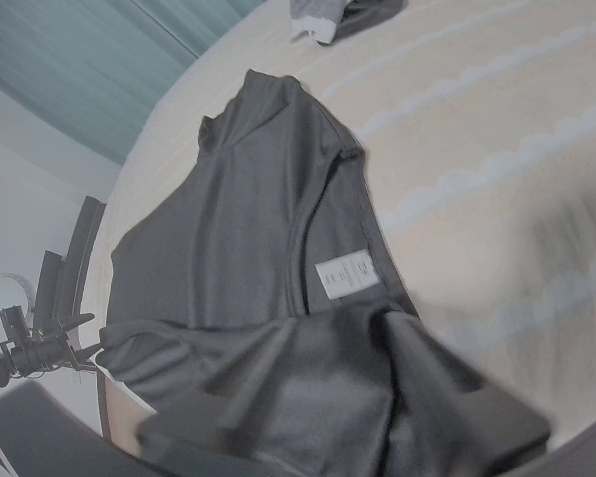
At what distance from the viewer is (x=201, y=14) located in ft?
3.124

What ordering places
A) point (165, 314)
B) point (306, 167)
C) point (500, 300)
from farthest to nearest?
point (165, 314) > point (306, 167) > point (500, 300)

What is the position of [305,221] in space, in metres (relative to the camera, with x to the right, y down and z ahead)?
(0.005, -0.012, 0.162)

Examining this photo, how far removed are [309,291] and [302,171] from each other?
0.309 ft

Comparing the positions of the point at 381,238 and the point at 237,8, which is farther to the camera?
the point at 237,8

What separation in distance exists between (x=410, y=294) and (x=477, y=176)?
0.078m

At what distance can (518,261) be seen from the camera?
79mm

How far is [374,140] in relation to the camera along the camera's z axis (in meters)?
0.149

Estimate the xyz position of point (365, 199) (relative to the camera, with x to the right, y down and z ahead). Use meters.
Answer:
(0.043, -0.025, 0.139)

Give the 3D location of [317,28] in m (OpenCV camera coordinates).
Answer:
(0.016, -0.271, 0.217)

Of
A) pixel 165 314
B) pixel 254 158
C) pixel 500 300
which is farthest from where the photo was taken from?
pixel 165 314

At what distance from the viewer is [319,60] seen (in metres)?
0.228

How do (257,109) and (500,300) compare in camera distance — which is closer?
(500,300)

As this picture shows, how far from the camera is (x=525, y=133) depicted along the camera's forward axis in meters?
0.082

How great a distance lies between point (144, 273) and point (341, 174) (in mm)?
345

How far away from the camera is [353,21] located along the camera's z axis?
18.8 centimetres

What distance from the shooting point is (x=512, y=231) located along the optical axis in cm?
8.3

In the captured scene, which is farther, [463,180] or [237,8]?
[237,8]

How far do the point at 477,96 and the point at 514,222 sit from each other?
9.5 centimetres

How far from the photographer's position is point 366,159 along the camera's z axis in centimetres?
14.9

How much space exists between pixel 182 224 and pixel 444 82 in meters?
0.328

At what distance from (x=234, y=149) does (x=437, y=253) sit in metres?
0.250

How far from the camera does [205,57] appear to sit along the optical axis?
0.868 m
